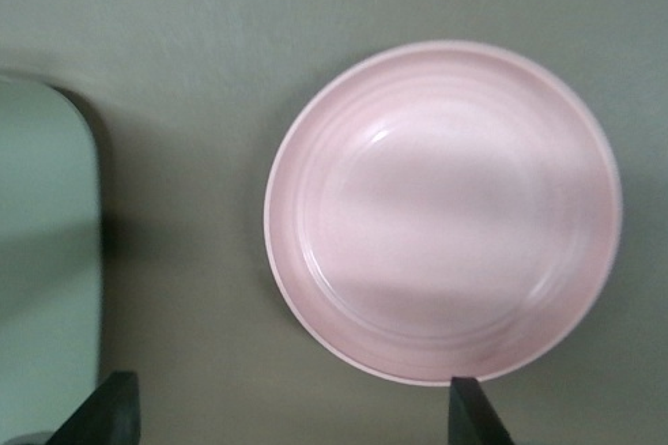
Question: Width of the pale pink plate please. Give it in inches. Roughly is fine.
Answer: 8in.

Question: From the camera, how far is the pale pink plate, in inches? Roughly is fine.
Answer: 13in.

